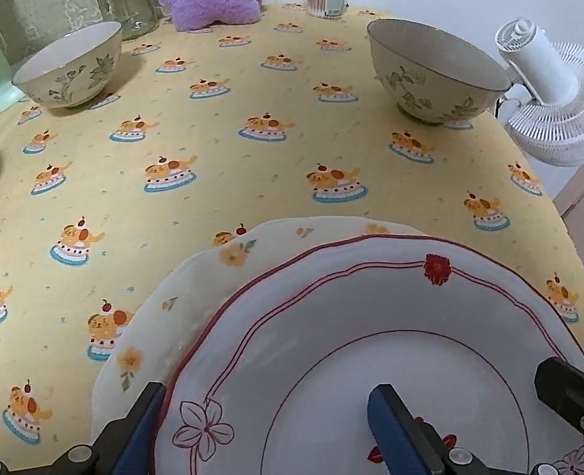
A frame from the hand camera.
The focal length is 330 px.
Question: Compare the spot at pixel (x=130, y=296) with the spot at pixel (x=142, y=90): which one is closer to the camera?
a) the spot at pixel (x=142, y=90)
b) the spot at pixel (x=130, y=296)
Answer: b

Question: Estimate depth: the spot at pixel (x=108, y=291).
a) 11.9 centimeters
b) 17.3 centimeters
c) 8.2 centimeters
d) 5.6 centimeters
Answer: b

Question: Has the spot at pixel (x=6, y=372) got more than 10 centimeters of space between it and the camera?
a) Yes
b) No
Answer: a

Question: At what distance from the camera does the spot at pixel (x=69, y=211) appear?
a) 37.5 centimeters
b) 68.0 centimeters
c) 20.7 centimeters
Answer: c

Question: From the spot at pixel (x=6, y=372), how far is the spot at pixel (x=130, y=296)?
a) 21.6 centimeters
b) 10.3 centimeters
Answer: b

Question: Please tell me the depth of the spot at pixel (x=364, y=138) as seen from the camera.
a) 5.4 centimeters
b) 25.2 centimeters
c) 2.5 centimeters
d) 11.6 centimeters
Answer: b

